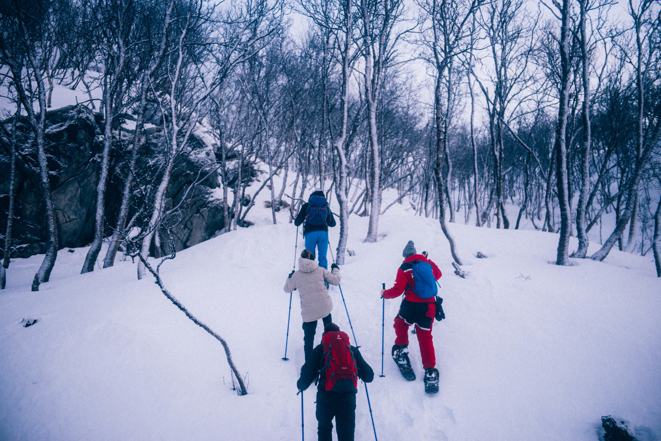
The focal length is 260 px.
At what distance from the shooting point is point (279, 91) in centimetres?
1348

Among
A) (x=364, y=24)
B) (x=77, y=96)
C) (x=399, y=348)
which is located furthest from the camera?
(x=77, y=96)

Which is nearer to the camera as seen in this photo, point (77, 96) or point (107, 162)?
point (107, 162)

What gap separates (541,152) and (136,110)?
2783 cm

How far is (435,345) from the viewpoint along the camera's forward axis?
4406 millimetres

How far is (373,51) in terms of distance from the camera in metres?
8.68

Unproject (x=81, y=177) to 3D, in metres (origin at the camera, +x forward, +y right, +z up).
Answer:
(11.52, -10.95, 1.88)

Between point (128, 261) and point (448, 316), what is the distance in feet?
40.9

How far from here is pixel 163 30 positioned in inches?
352

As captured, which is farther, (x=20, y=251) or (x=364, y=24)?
(x=20, y=251)

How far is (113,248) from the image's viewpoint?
29.4 feet

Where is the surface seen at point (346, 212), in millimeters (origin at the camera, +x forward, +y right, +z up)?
(7672, 469, 232)

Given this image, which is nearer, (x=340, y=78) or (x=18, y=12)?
(x=18, y=12)

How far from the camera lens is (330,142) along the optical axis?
17.6m

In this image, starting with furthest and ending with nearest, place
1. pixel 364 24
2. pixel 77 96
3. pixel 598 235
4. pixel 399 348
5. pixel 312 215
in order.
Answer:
pixel 598 235
pixel 77 96
pixel 364 24
pixel 312 215
pixel 399 348

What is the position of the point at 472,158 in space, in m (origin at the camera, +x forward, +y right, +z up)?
(24.47, 13.28, 5.78)

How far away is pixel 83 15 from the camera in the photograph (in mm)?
9164

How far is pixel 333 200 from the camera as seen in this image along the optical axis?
19.7 m

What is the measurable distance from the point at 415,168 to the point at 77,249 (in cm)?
2038

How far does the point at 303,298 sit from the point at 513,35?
12.8 meters

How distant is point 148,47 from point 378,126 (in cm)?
1060

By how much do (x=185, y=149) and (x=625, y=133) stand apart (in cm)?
2100

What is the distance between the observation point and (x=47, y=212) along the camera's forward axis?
25.7 feet
